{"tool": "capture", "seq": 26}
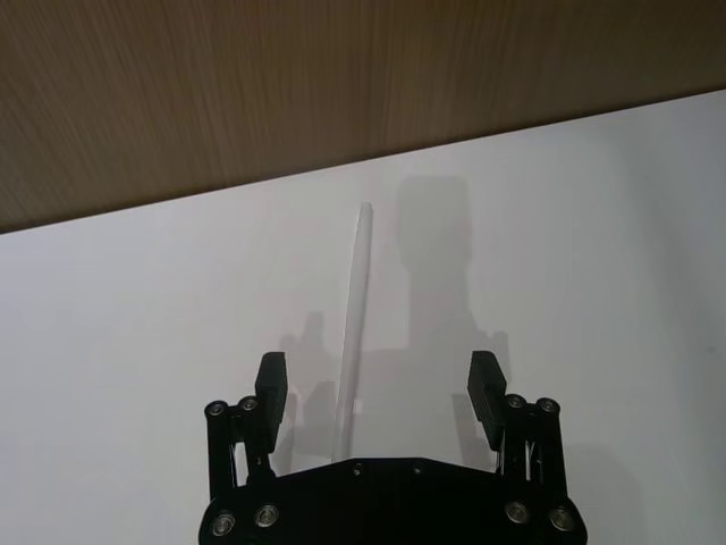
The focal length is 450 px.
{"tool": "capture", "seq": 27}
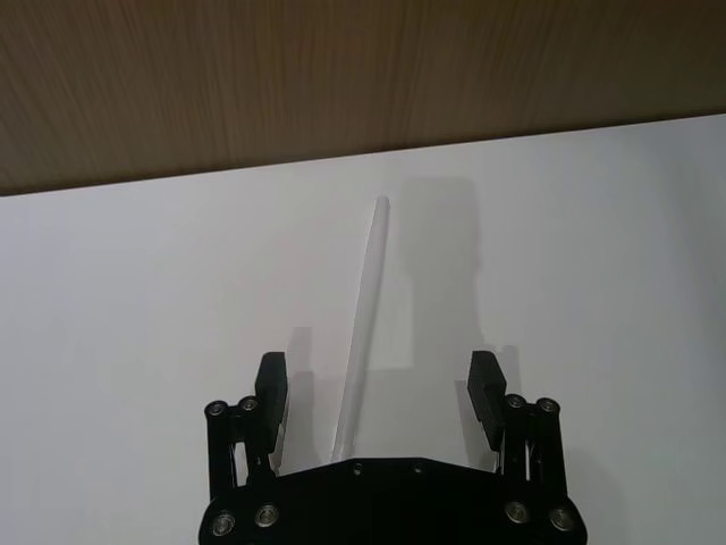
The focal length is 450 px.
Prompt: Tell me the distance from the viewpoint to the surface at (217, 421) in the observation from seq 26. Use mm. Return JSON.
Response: {"estimate_mm": 144}

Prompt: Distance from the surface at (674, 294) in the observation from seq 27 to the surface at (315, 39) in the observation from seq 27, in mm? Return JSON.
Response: {"estimate_mm": 241}

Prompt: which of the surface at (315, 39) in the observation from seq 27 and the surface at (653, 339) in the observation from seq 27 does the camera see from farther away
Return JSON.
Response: {"estimate": "surface at (315, 39) in the observation from seq 27"}

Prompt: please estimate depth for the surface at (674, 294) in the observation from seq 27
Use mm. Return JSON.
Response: {"estimate_mm": 232}

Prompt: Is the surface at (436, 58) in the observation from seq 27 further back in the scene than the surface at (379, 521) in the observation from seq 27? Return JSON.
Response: {"estimate": true}

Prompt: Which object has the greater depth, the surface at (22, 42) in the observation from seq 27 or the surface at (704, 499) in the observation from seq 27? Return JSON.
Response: {"estimate": "surface at (22, 42) in the observation from seq 27"}

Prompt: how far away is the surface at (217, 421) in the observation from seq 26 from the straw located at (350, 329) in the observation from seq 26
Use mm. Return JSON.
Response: {"estimate_mm": 79}

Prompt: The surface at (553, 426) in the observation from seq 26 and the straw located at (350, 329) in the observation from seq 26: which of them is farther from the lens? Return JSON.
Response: {"estimate": "straw located at (350, 329) in the observation from seq 26"}

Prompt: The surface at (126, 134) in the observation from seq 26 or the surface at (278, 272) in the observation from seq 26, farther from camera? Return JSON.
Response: {"estimate": "surface at (126, 134) in the observation from seq 26"}

